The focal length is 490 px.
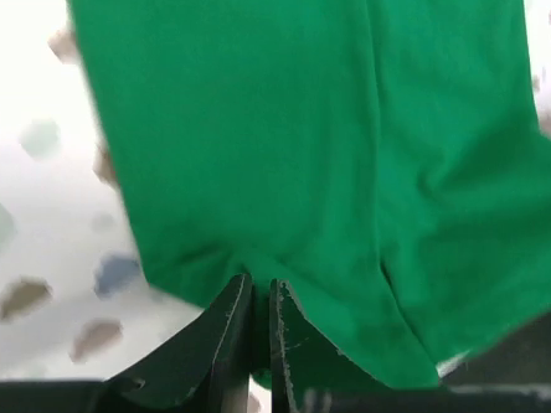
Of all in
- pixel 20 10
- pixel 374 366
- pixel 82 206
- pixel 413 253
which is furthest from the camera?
pixel 413 253

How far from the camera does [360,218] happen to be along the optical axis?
0.222m

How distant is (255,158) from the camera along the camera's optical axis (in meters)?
0.198

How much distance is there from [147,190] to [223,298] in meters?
0.075

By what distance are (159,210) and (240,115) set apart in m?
0.048

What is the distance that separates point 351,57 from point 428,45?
46mm

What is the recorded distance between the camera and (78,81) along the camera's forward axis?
16.4cm

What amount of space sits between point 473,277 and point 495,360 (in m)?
0.114

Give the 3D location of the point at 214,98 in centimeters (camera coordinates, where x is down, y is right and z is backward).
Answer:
(-4.1, -2.3, -18.6)

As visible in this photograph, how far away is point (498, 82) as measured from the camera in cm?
24.9

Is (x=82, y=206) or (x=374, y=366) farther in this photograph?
(x=374, y=366)

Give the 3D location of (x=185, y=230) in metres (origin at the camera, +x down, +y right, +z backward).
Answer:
(0.009, -0.035, -0.190)

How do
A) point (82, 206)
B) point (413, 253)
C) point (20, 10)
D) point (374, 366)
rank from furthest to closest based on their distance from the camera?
point (413, 253) → point (374, 366) → point (82, 206) → point (20, 10)

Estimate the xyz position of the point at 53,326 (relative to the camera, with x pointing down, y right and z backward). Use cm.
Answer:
(4.4, -8.1, -17.7)

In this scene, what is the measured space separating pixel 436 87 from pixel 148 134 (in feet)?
0.459

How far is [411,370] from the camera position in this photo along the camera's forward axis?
0.703 ft

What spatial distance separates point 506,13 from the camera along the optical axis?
0.242 meters

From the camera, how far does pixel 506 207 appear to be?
225mm

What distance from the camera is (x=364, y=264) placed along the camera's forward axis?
0.737ft

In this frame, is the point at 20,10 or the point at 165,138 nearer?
the point at 20,10

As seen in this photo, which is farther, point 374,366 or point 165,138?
point 374,366

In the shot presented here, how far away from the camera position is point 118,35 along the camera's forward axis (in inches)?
6.52

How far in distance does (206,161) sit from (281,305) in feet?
0.295
